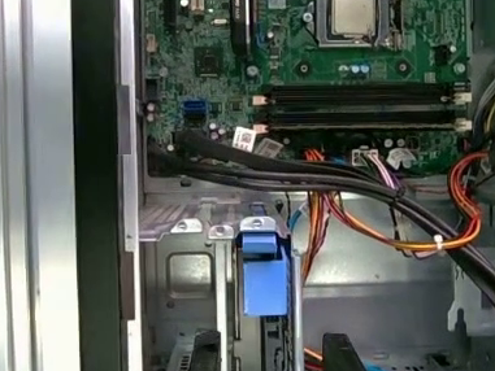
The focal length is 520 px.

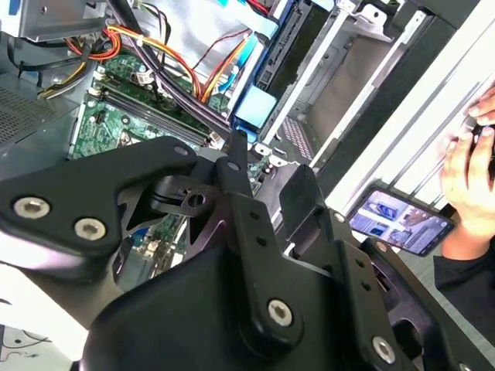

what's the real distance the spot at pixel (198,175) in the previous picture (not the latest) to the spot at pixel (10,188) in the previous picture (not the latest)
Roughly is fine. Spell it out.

One hundred sixty-nine millimetres

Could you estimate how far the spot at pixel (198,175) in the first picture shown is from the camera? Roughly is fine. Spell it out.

Three hundred twenty-six millimetres

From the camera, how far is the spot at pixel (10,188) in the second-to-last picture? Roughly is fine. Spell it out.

Three hundred ninety-eight millimetres

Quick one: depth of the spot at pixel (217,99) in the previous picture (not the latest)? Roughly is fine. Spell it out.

Three hundred seventy-nine millimetres

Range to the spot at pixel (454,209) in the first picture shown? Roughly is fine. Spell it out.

Three hundred ninety-three millimetres

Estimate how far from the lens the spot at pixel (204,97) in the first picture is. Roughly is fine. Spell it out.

Three hundred seventy-eight millimetres

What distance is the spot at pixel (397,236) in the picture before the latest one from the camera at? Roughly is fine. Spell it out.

Three hundred forty-five millimetres

